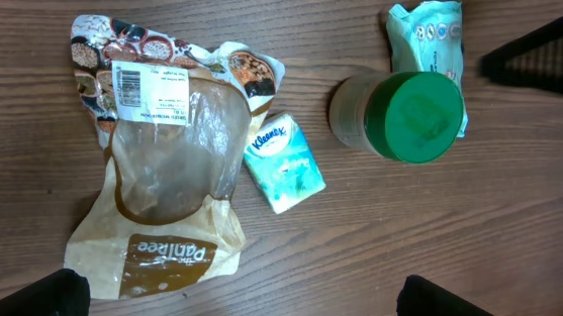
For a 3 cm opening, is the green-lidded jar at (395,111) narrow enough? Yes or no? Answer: No
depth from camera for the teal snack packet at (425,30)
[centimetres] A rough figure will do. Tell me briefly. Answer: About 28 cm.
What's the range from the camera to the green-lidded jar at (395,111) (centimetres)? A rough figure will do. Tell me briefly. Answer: Depth: 23 cm.
